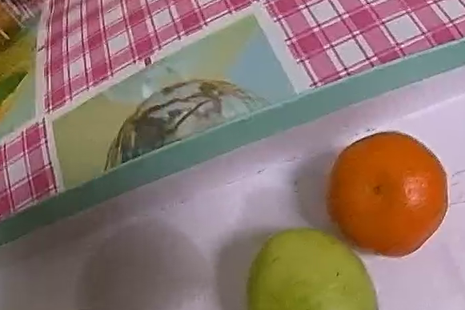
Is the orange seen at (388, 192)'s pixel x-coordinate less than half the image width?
no
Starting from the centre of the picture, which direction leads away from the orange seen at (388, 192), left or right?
left
